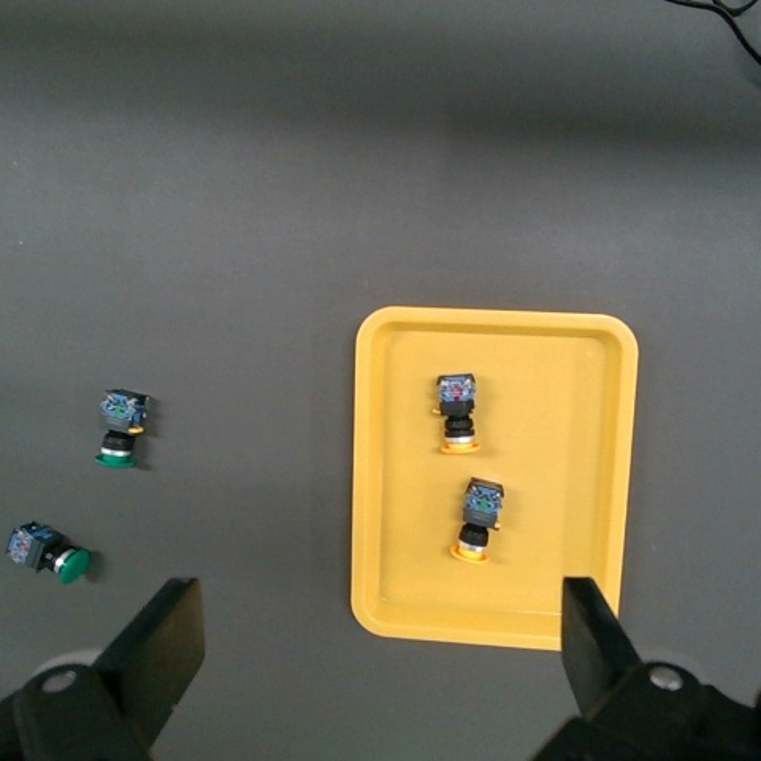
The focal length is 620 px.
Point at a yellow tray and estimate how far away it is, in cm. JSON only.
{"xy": [555, 373], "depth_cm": 60.4}
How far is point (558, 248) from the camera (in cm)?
59.3
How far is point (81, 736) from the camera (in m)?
0.088
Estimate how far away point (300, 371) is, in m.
0.632
